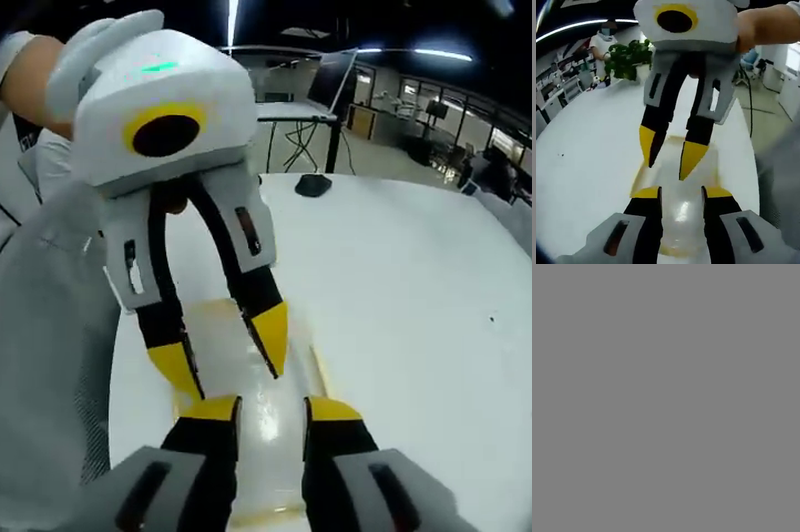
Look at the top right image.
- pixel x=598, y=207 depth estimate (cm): 17.9
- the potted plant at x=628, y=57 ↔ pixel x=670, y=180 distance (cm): 58.8
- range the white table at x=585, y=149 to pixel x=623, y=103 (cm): 26.4
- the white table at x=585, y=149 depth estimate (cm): 30.5
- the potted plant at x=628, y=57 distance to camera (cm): 48.8
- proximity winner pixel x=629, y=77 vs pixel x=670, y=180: pixel x=670, y=180
